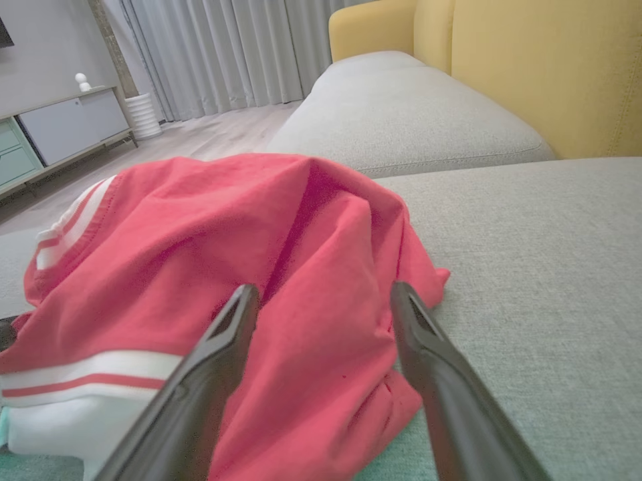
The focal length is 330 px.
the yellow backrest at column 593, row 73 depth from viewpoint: 49 centimeters
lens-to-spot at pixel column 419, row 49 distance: 210 centimeters
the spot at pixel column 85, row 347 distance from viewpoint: 14 centimeters
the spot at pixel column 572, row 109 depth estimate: 53 centimeters
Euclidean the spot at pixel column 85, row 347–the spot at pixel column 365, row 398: 12 centimeters
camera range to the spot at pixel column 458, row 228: 27 centimeters
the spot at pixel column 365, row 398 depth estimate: 13 centimeters
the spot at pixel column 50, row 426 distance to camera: 13 centimeters
